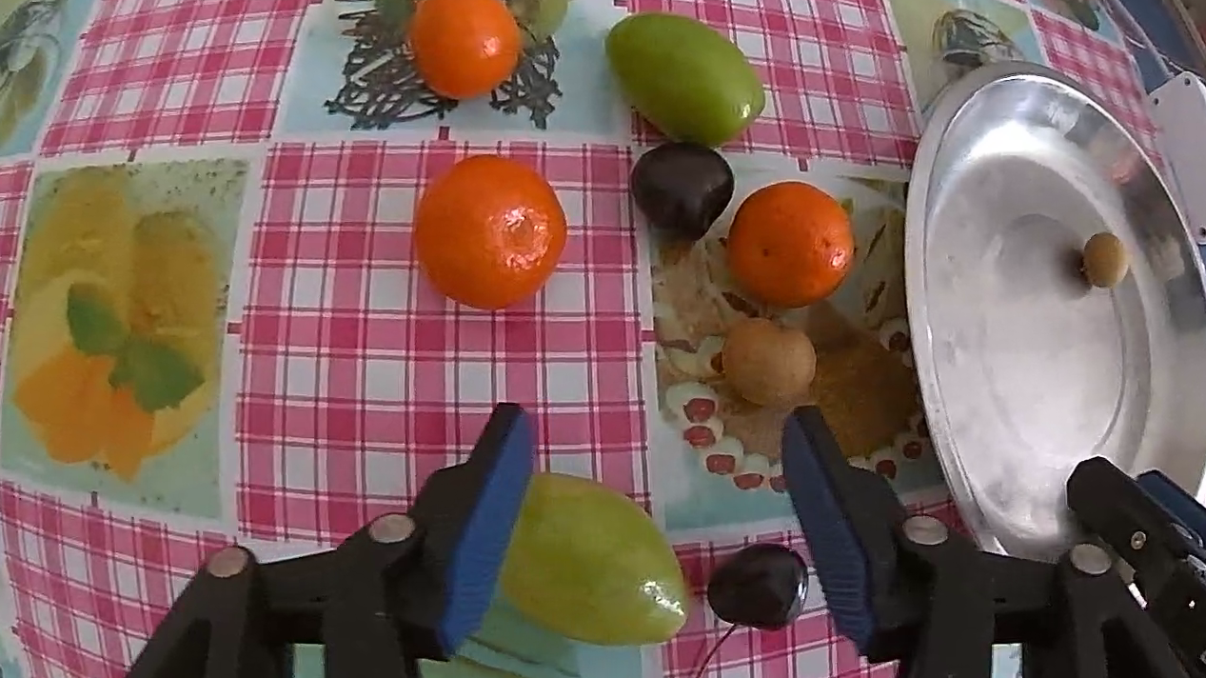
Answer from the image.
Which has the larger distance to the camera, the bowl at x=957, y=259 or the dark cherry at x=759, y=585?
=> Looks like the bowl.
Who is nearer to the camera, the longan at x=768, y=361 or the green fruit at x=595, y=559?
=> Closer: the green fruit
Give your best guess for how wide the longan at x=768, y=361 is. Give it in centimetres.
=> It's about 2.7 cm across.
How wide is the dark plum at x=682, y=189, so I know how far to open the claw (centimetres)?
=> roughly 3.0 cm
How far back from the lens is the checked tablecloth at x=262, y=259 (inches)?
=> About 6.0 in.
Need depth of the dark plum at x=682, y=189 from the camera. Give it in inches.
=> Somewhere near 6.6 in.
